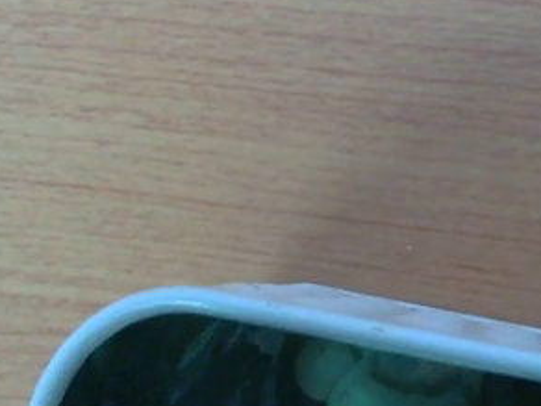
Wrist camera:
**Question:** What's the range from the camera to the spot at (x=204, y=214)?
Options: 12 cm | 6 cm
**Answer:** 12 cm

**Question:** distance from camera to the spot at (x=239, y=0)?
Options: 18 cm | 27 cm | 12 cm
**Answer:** 12 cm

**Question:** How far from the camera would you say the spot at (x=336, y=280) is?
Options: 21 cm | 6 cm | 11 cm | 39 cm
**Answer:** 11 cm

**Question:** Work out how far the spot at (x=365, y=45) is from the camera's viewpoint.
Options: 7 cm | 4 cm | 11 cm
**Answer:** 11 cm

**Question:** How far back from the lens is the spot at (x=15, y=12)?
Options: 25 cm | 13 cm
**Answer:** 13 cm

